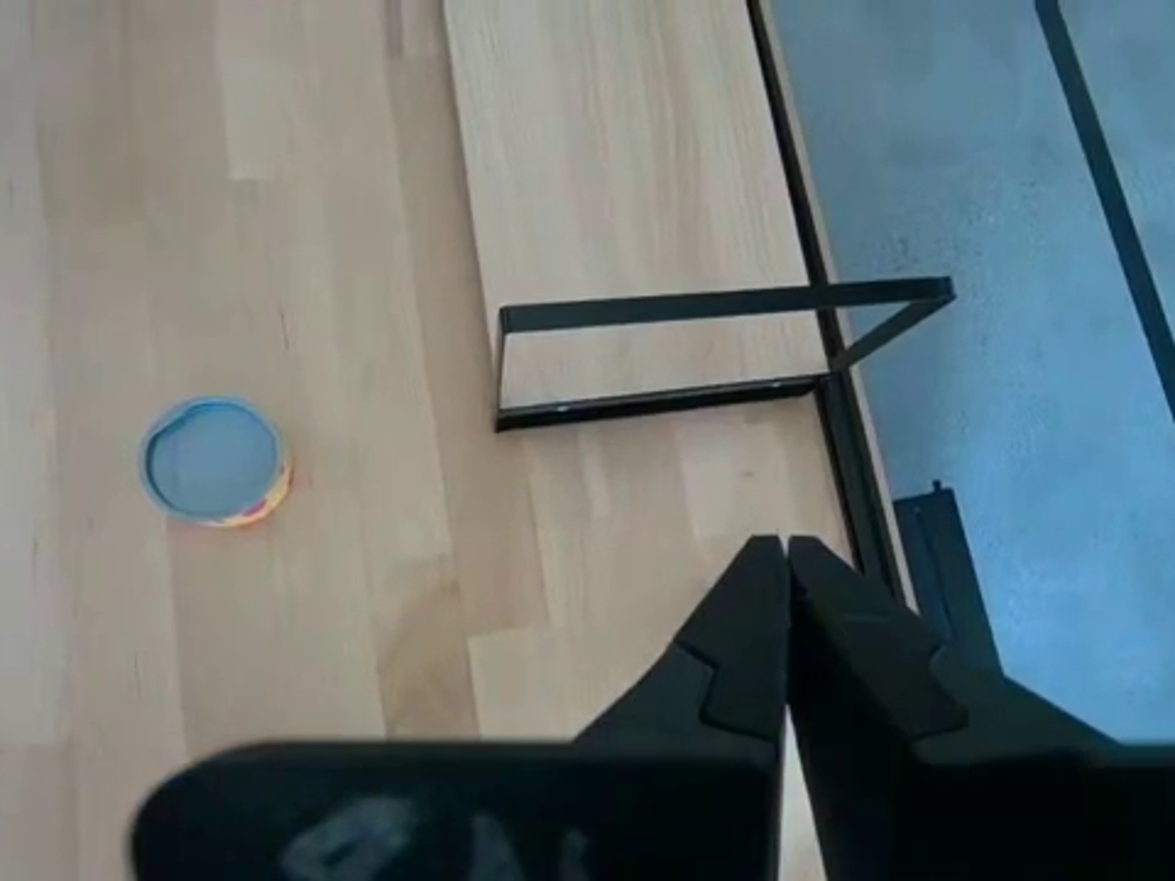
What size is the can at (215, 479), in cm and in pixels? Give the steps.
True span ≈ 6.6 cm
Edges: (215, 397), (215, 527)
Apparent span = 527 - 397 = 130 px
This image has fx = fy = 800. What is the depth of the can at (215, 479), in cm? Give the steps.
Depth = focal length · true span / apparent span = 800 · 6.6 / 130 = 40.6 cm
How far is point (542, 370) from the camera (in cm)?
43.9
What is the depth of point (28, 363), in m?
0.413
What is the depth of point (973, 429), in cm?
156.3
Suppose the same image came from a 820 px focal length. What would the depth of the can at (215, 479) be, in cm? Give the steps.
Depth = focal length · true span / apparent span = 820 · 6.6 / 130 = 41.6 cm
